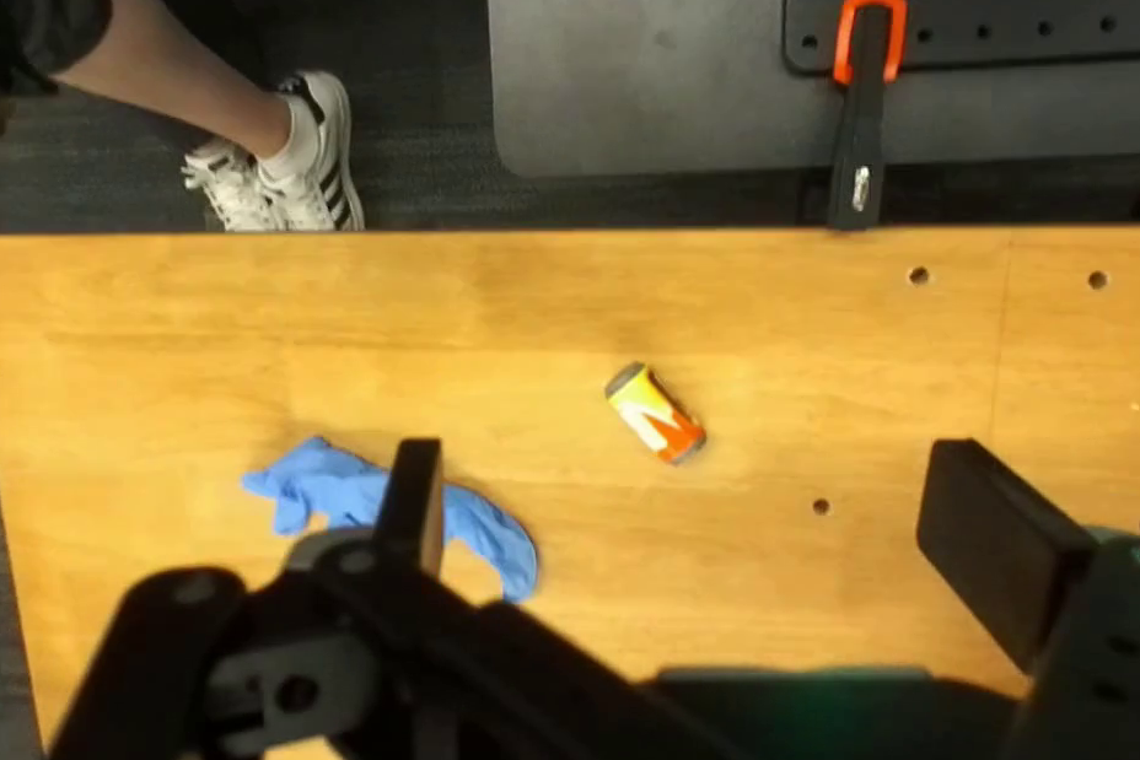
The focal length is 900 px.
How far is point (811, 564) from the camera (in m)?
0.497
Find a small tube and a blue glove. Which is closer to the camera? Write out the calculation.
Small tube: pixel (655, 414), depth ≈ 46.4 cm
Blue glove: pixel (329, 489), depth ≈ 52.5 cm
Comparison: 46.4 < 52.5
Closer: small tube
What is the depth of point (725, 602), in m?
0.512
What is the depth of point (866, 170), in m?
0.421
